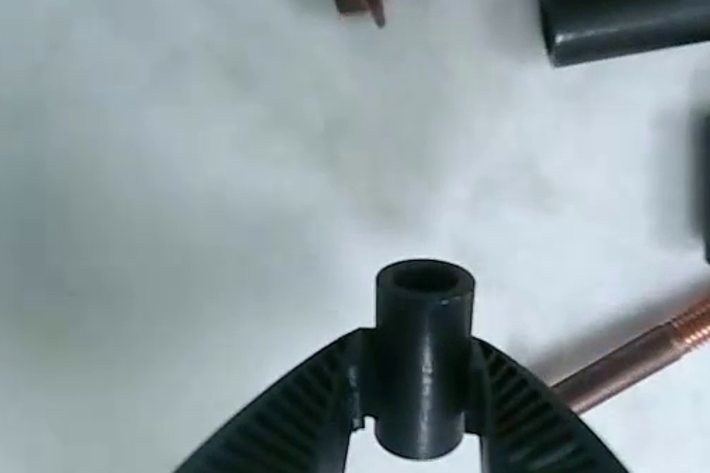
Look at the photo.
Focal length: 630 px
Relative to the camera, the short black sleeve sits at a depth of 4.6 inches.
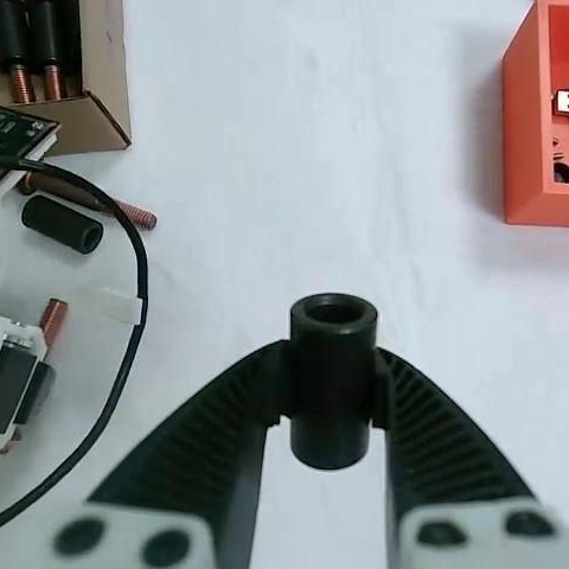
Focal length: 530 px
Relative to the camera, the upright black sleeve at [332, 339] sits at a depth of 4.9 inches.
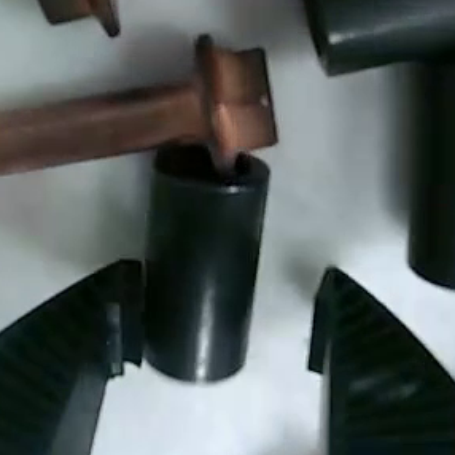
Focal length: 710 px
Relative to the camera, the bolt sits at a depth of 5.4 inches.
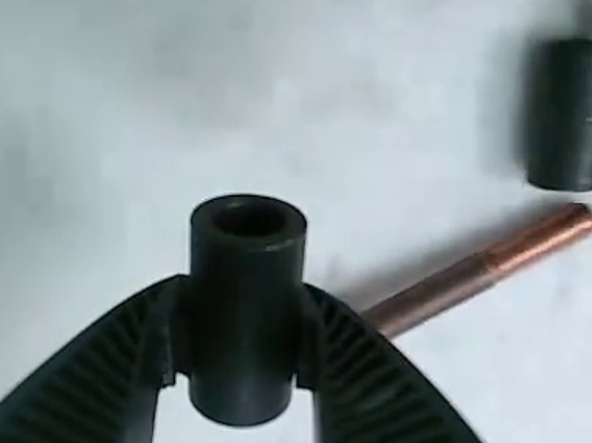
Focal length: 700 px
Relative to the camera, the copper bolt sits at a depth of 6.7 inches.
